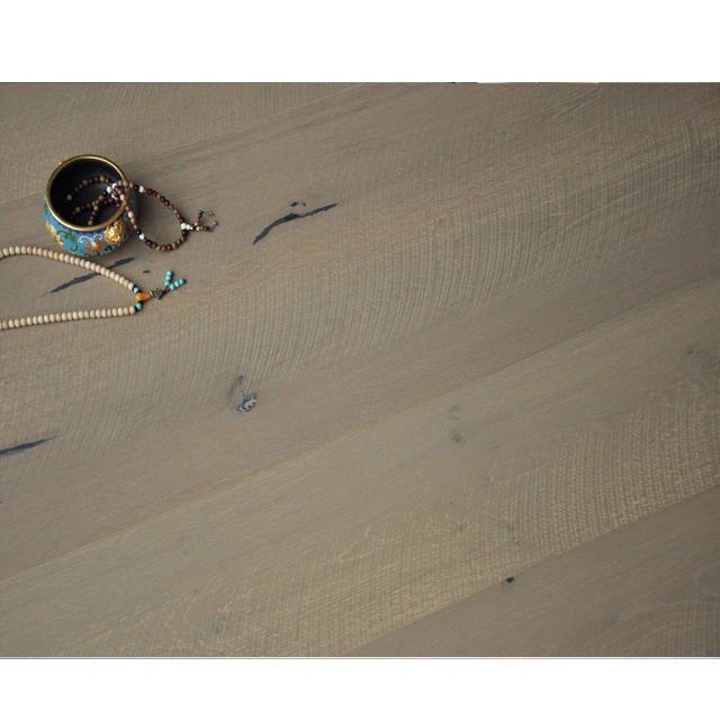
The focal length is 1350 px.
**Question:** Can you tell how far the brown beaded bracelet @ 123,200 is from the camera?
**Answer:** The depth is 1542 mm.

